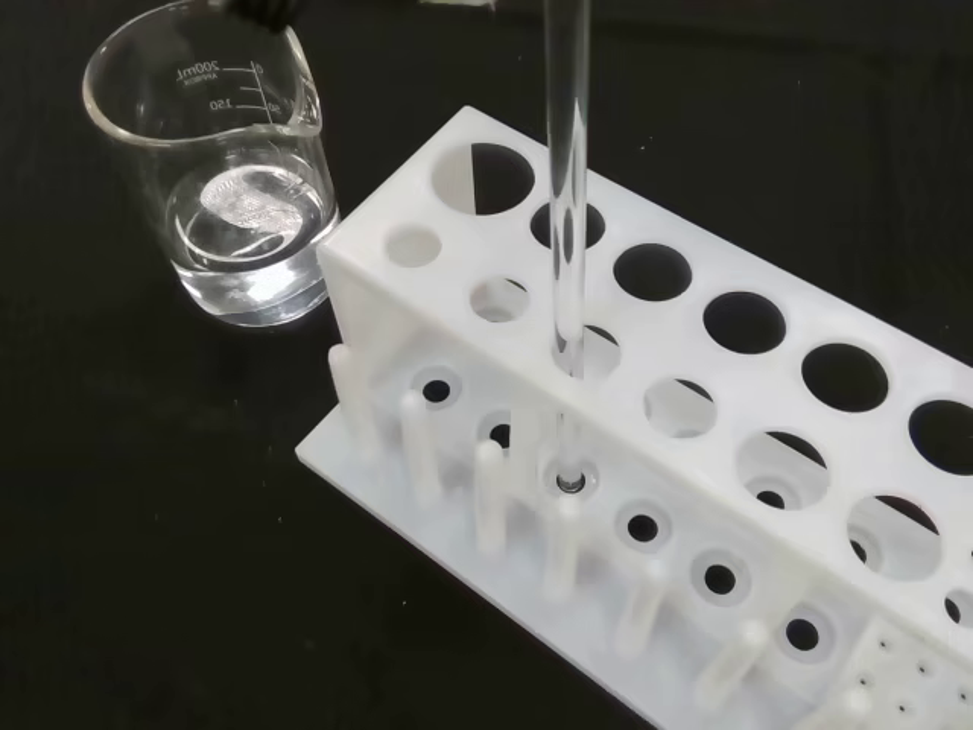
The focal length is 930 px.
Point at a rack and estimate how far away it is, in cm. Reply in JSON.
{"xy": [684, 458], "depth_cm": 22.5}
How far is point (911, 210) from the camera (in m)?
0.38
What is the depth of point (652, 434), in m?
0.23
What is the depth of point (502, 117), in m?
0.41
